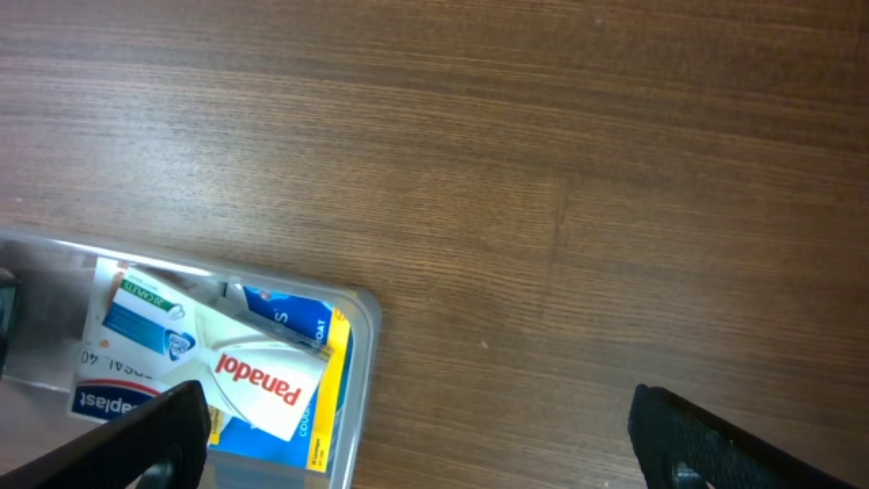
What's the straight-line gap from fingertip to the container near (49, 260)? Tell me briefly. About 35.1 cm from the container.
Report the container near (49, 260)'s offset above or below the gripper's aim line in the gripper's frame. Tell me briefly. The gripper should go 7.0 cm down.
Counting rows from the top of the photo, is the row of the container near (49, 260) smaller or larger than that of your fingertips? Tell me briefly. The row number is smaller for the container near (49, 260).
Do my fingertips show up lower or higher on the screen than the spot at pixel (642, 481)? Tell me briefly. In the image, the fingertips appear higher than the spot at pixel (642, 481).
